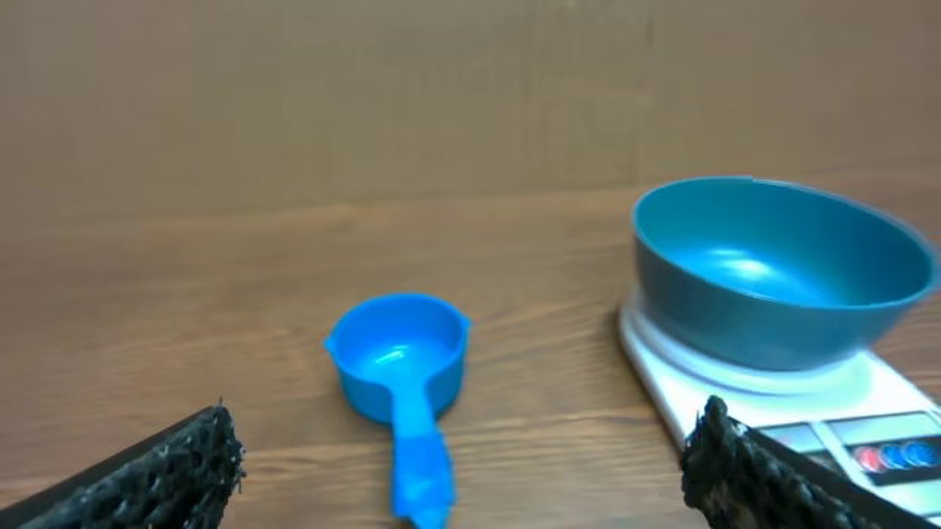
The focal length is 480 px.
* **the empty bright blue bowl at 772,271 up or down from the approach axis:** down
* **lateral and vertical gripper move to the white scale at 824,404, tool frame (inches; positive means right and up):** (8.2, -4.9)
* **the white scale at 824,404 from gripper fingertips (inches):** 11.1
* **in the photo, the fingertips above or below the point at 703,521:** above
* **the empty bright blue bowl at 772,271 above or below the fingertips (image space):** above
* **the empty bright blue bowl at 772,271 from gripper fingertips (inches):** 14.1
